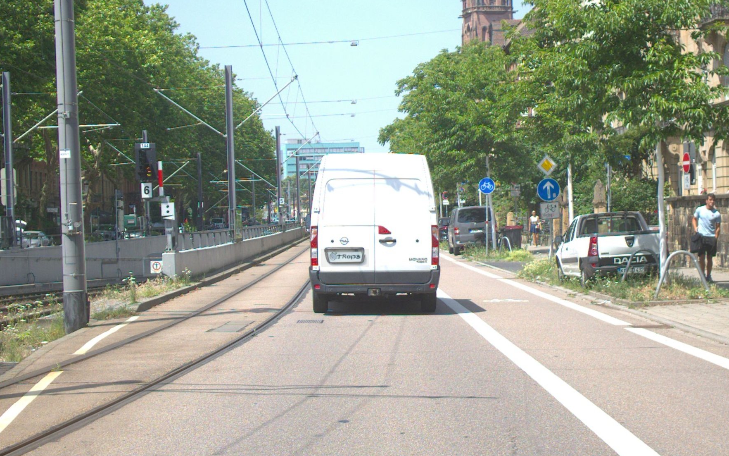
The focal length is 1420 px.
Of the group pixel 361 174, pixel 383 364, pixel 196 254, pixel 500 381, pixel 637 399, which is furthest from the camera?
pixel 196 254

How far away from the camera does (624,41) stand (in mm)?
24608

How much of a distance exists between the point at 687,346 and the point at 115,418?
840cm

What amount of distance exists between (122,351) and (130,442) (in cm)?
731

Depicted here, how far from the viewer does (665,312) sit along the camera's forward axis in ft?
72.9

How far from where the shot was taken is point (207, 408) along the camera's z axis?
1112 centimetres

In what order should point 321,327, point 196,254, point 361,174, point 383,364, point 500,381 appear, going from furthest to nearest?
point 196,254 > point 361,174 > point 321,327 > point 383,364 > point 500,381

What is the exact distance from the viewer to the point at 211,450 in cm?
935

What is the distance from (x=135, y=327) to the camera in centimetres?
2115

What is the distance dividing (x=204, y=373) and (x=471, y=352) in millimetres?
3769

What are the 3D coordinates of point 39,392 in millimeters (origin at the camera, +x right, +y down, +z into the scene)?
(-2873, 1446, 12535)

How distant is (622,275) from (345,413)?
628 inches

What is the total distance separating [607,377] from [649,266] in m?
14.3

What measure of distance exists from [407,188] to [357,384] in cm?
869

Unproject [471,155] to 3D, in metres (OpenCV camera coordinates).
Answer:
(3.99, -2.70, 52.86)

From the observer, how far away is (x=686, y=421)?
10.6 meters

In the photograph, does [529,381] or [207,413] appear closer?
[207,413]

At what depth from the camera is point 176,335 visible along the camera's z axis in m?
18.9

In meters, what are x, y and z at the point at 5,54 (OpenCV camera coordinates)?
(-15.73, -7.52, 62.05)

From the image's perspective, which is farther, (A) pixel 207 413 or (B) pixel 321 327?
(B) pixel 321 327

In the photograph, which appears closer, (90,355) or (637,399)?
(637,399)

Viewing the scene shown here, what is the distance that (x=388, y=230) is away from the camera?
21.3 metres

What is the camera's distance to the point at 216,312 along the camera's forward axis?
948 inches
